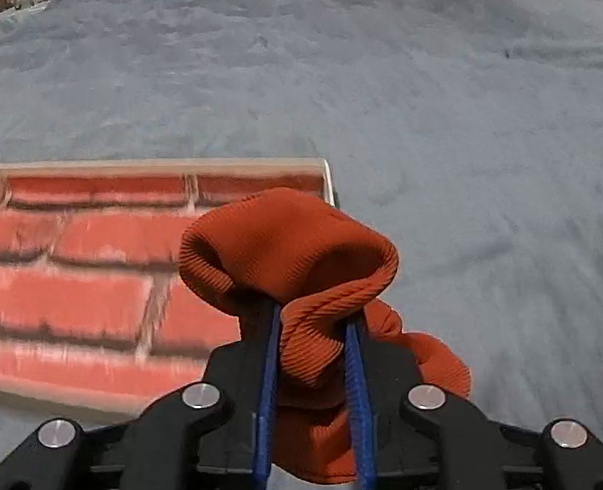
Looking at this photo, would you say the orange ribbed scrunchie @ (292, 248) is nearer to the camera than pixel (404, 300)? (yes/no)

yes

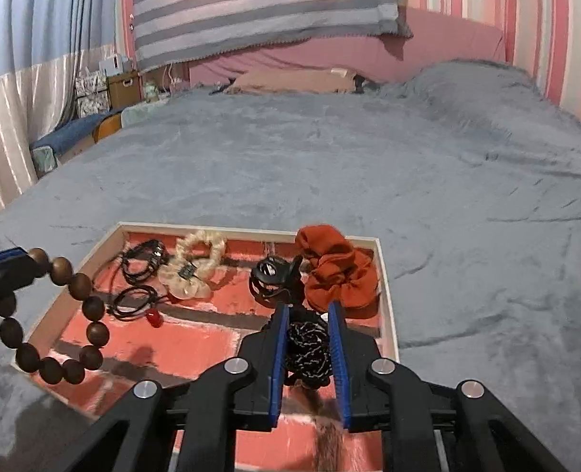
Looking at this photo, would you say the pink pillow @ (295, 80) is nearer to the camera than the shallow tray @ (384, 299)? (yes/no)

no

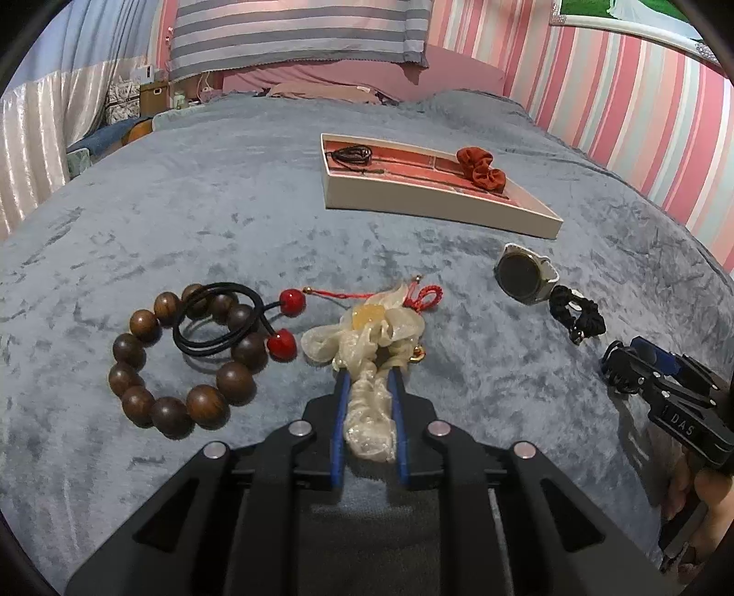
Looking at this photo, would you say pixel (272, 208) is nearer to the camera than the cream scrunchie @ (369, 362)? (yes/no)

no

